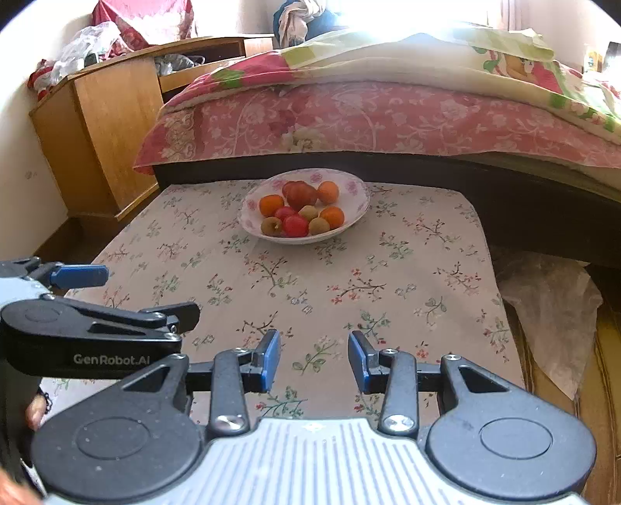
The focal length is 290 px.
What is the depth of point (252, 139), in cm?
46.5
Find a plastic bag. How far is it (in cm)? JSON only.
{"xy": [555, 298], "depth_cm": 48.7}
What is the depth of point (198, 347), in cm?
27.2
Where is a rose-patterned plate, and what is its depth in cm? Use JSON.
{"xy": [354, 197], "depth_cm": 40.1}
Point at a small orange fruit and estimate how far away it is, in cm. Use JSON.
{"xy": [270, 204], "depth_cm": 38.9}
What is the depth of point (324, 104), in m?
0.41
